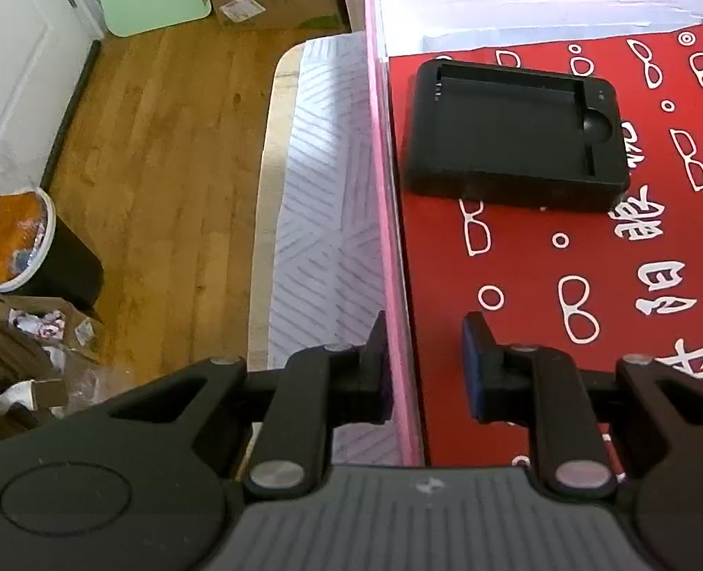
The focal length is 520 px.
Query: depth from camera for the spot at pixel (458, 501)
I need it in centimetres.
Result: 5.8 cm
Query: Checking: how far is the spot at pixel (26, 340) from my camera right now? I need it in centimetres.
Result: 84.6 cm
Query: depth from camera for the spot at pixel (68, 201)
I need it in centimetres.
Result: 118.6 cm
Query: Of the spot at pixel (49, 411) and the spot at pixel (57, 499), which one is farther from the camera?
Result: the spot at pixel (49, 411)
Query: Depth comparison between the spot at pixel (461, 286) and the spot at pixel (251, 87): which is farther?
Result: the spot at pixel (251, 87)
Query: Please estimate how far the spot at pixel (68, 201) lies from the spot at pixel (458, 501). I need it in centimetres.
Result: 137.7 cm
